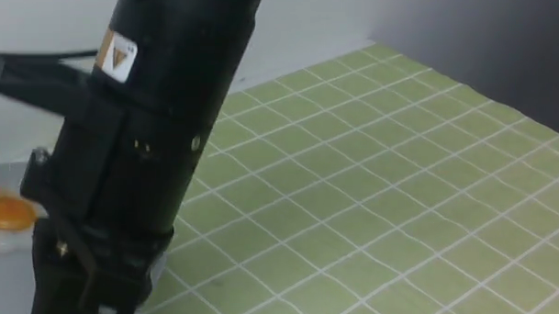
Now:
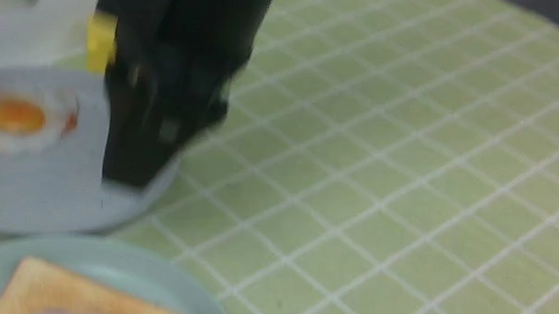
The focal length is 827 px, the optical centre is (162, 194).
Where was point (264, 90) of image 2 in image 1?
[249, 184]
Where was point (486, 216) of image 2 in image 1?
[466, 312]
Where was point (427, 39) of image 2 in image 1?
[405, 132]
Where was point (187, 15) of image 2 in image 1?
moved
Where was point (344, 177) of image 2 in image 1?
[327, 273]
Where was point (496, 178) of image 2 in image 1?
[474, 273]
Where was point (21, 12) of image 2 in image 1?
[14, 113]
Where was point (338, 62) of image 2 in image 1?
[319, 156]
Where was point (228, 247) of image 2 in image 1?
out of view
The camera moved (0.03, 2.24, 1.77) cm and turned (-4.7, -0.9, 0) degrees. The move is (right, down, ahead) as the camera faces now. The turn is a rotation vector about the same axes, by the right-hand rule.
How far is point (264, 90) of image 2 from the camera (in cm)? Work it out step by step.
In image 1: (249, 184)
Lens distortion: small
Corrected for the turn = (249, 184) rotated by (4.7, 0.9, 0) degrees = (263, 116)
Shift in y = 116 - 90 = 26 px
Pixels from centre = 116 - 194 = -78 px
Depth = (focal length * move down - pixels from centre * move ahead) / shift = (827 * 2.24 - (-78) * 1.77) / 26 = (1852.48 - (-138.06)) / 26 = 1990.54 / 26 = 76.6 cm
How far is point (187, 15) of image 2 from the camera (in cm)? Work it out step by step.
In image 1: it moved, so can't triangulate
Estimated depth: about 33.7 cm
